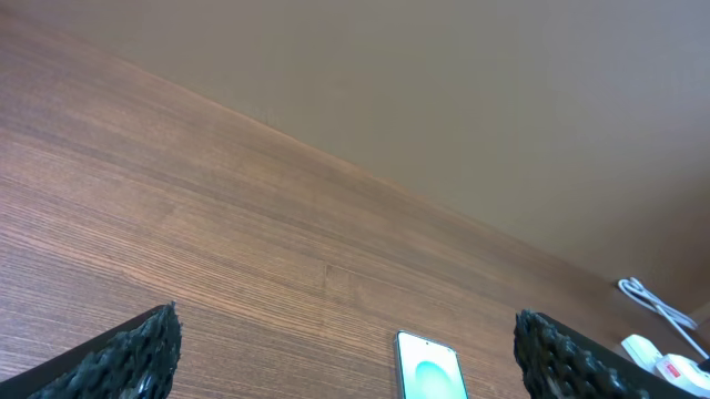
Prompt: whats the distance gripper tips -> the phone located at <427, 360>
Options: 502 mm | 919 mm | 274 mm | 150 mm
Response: 274 mm

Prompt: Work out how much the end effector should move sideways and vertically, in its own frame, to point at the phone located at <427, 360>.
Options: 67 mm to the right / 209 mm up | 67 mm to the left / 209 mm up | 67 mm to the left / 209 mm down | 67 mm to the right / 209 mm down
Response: 67 mm to the right / 209 mm down

